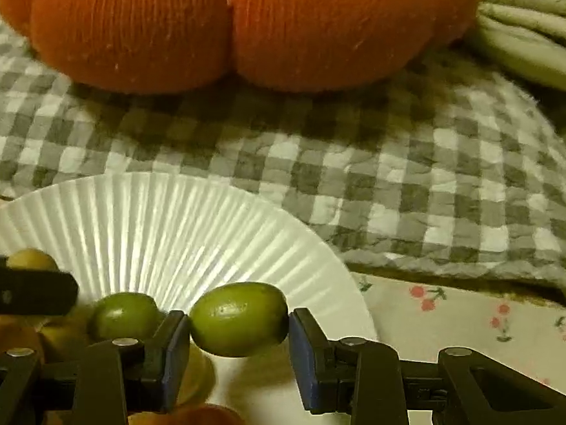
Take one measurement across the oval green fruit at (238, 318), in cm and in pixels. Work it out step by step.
Real size ~ 2.2 cm
Endpoints: (238, 283), (238, 356)
Size in the image = 356 - 283 = 73 px
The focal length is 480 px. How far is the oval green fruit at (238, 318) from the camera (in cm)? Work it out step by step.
Distance from the camera = focal length * real size / size in the image = 480 * 2.2 / 73 = 14.5 cm
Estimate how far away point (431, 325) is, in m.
0.208
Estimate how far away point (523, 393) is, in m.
0.070
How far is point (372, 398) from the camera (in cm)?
7.5
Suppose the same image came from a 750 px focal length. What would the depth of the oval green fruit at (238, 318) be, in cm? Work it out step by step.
Distance from the camera = focal length * real size / size in the image = 750 * 2.2 / 73 = 22.6 cm
